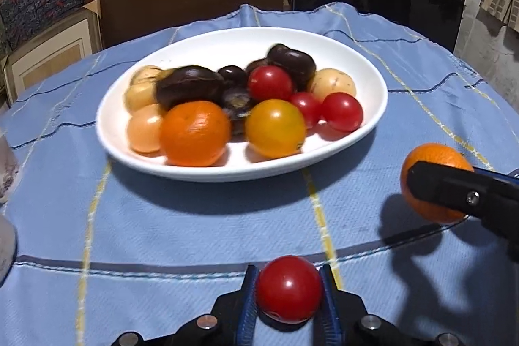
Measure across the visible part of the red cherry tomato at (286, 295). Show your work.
Physical size ~ 3.0 cm
Edges: (279, 322), (299, 256)
Size in the image = sqrt((299 - 279)**2 + (322 - 256)**2) = 69 px
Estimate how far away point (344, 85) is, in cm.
18.0
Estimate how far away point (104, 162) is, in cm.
17.9
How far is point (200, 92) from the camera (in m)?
0.143
